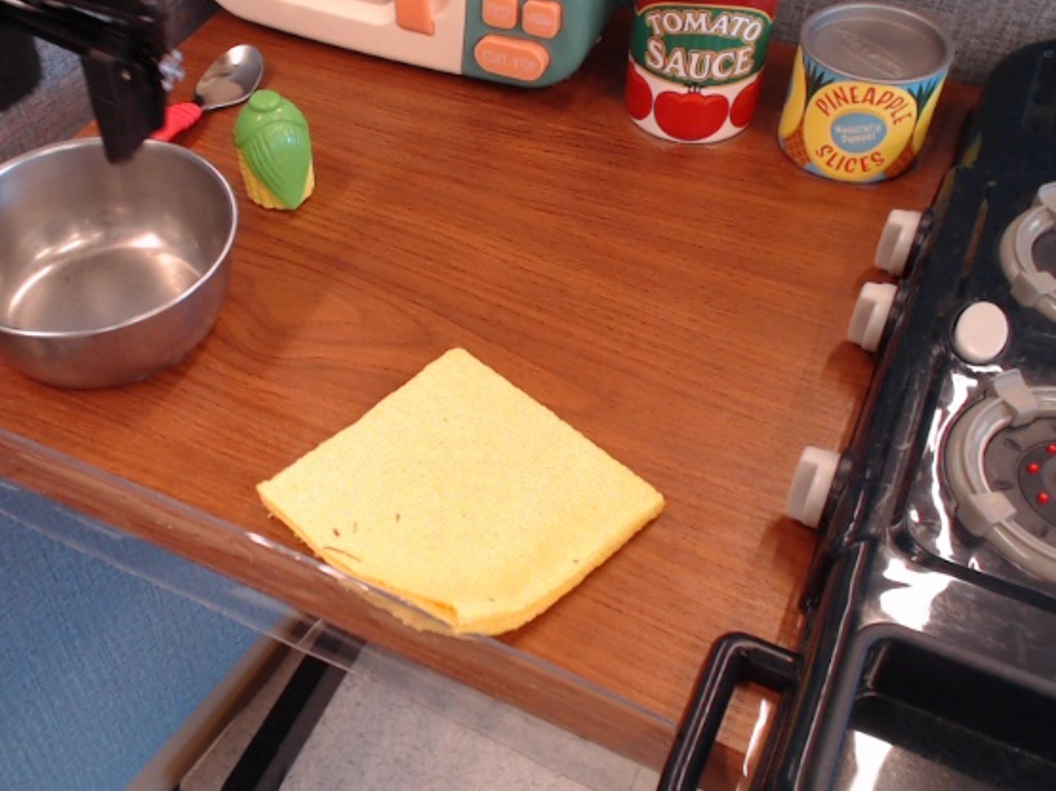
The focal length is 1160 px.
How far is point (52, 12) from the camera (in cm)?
39.2
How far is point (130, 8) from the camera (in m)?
0.365
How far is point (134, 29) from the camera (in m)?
0.376
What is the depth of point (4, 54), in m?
0.421
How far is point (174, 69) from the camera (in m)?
0.386
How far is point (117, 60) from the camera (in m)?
0.373
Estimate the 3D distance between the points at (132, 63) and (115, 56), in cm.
0.9
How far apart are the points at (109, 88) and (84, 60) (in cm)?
1.2
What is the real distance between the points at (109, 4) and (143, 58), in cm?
2.0
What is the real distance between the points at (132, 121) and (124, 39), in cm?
4.1
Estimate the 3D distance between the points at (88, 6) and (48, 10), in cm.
3.4
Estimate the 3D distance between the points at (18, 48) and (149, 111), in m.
0.057
